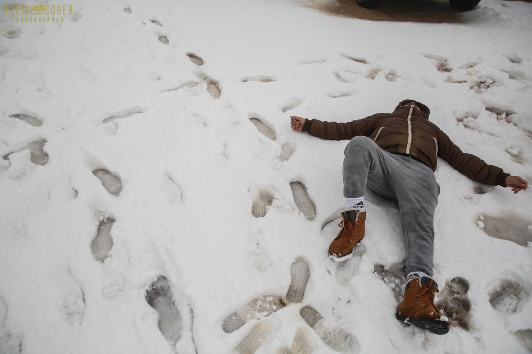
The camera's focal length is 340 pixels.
A straight line from the person lying in snow near (405, 182) to the brown leather boot near (422, 306) would be 0.59 meters long.
In reality, the gray sweatpants is 0.43 meters wide.
